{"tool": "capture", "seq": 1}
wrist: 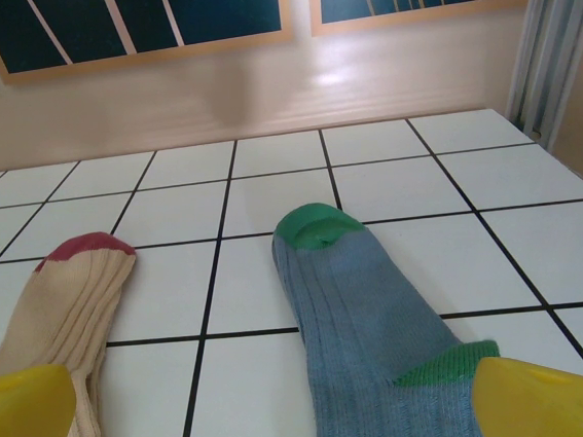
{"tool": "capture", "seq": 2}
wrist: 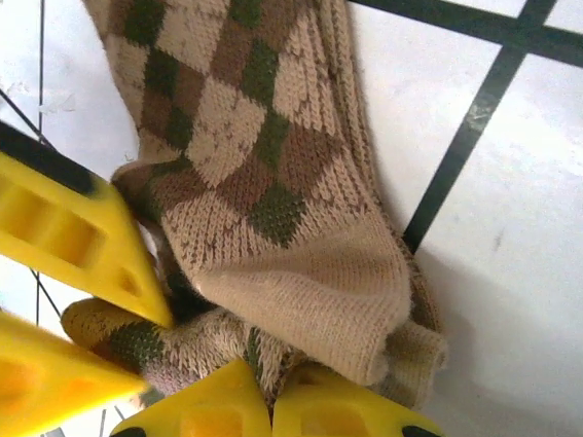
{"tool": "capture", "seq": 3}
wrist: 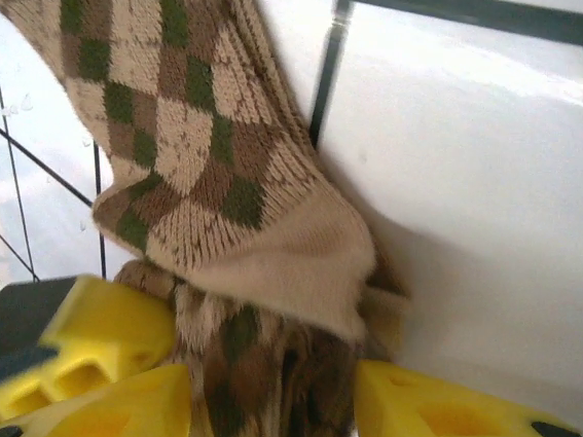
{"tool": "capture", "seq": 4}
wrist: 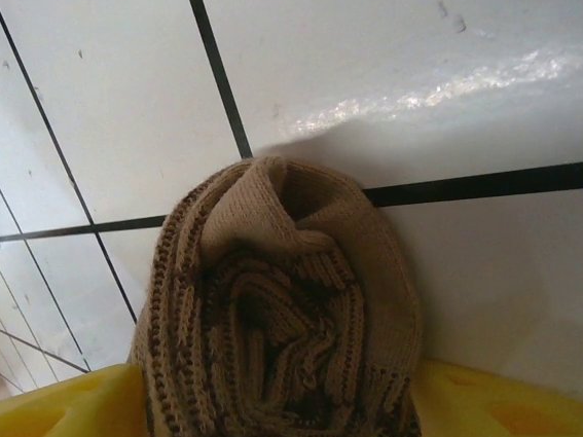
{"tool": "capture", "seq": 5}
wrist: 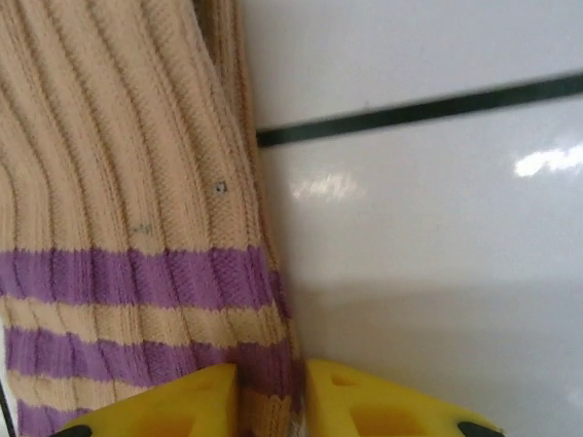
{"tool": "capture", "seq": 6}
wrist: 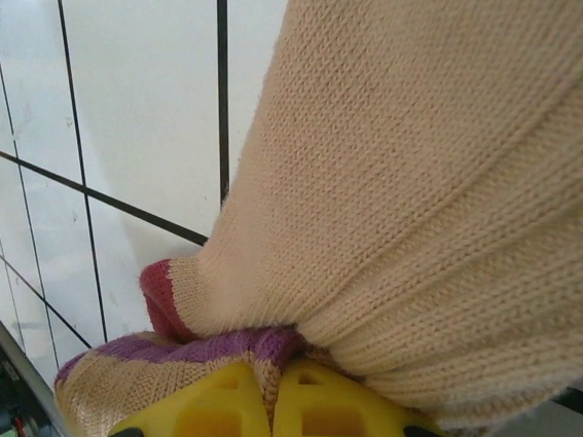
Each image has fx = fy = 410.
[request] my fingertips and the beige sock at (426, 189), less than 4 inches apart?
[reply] Yes
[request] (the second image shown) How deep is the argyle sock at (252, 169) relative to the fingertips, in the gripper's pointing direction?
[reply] 0.9 inches
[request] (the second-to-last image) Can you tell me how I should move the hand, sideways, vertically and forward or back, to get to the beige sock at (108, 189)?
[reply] 1.4 inches left, 1.7 inches up, 0.6 inches forward
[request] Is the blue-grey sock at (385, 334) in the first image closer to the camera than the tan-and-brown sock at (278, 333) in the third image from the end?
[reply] No
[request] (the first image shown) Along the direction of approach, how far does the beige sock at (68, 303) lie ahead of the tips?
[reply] 6.0 inches
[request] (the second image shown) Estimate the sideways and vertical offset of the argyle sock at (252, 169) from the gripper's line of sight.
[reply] 0.2 inches left, 1.7 inches up
